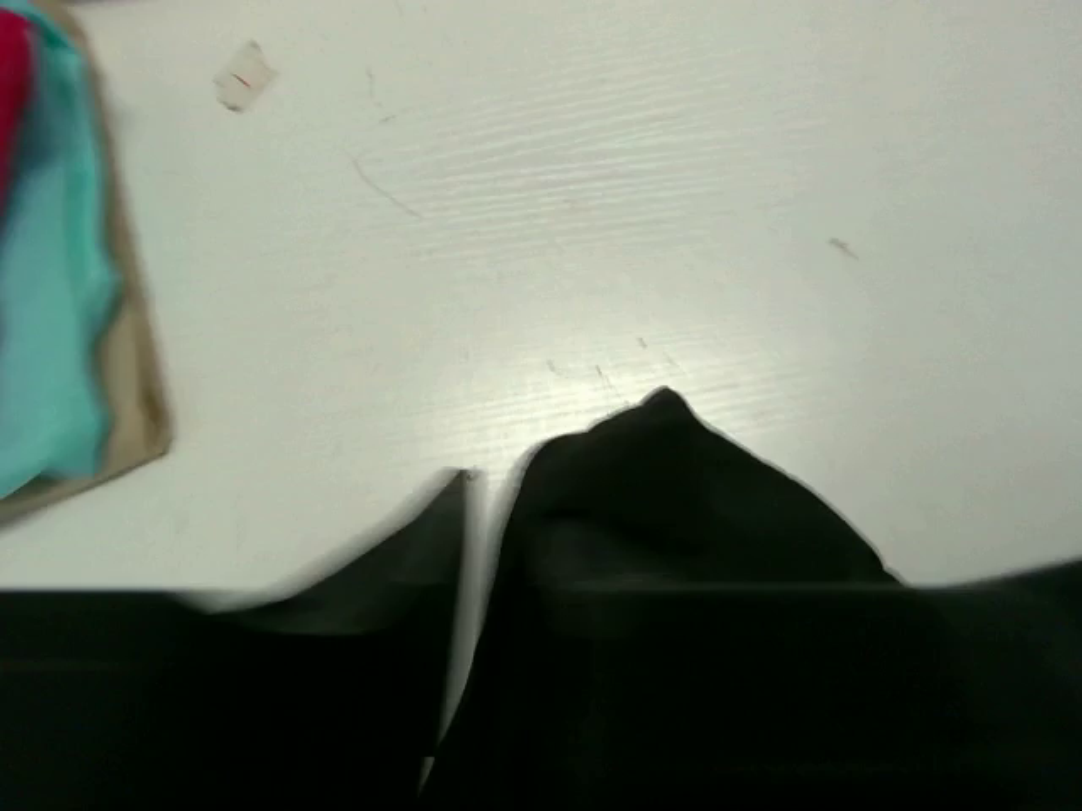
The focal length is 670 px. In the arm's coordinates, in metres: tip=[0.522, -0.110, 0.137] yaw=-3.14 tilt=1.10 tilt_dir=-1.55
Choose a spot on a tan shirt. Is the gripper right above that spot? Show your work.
Tan shirt: pixel (144, 397)
Going straight down, the gripper lands at: (527, 515)
Error right in the image ≈ -0.156 m
Error up in the image ≈ 0.046 m
Image right, in the arm's axes = (cos(yaw), sin(yaw)) = (cos(-3.14), sin(-3.14)) = (-1.000, -0.002)
Image up, in the arm's axes = (-sin(yaw), cos(yaw)) = (0.002, -1.000)
Move = error right × image right + error up × image up = -0.156 × (-1.000, -0.002) + 0.046 × (0.002, -1.000) = (0.156, -0.046) m
Goal = tip + move = (0.522, -0.110) + (0.156, -0.046) = (0.678, -0.156) m
Length of the move = √(0.156² + (-0.046)²) = 0.163 m
Lined up (within 0.02 m)? 0.163 ≥ 0.02, so no
